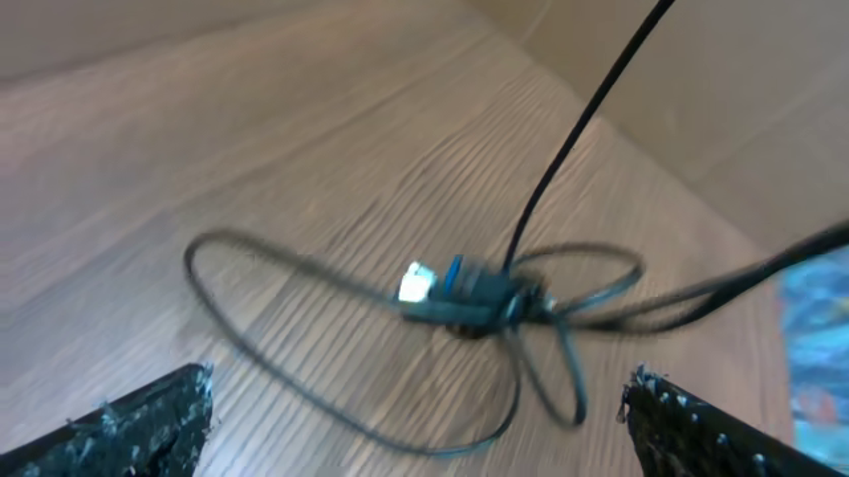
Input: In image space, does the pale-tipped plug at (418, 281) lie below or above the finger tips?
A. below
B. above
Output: B.
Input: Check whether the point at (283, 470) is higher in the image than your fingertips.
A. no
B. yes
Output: A.
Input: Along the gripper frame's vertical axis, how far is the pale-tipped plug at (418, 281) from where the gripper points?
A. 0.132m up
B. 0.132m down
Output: B.
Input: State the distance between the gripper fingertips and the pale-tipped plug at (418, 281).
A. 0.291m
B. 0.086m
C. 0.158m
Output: A.
